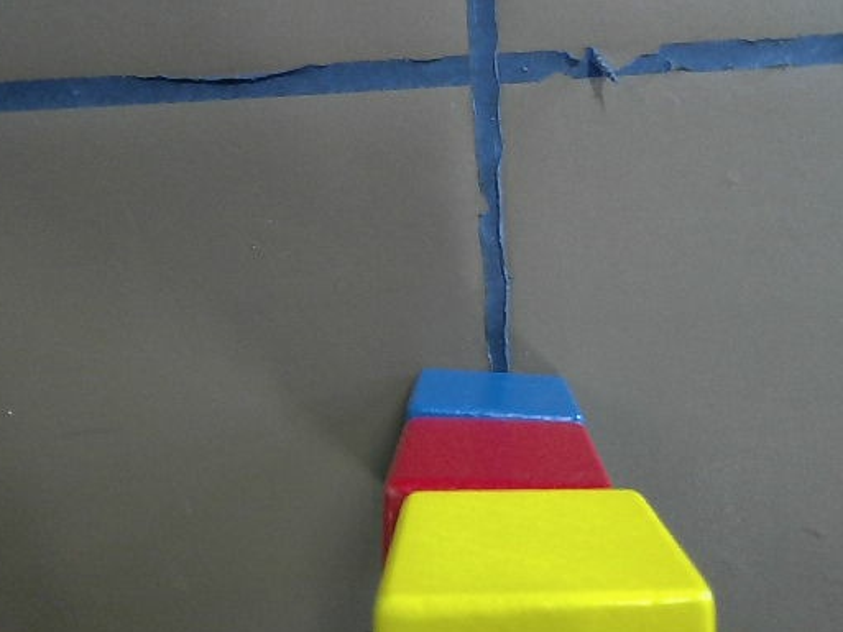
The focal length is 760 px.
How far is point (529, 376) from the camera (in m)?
0.25
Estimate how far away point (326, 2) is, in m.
0.25
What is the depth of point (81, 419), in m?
0.26
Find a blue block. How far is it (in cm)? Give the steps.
Location: (447, 391)
Endpoints: (413, 393), (572, 398)
Span in pixels = √((572 - 413)² + (398 - 393)²) = 159 px
Real span ≈ 4.8 cm
Distance = focal length · real span / span in pixels = 760 · 4.8 / 159 = 22.9 cm
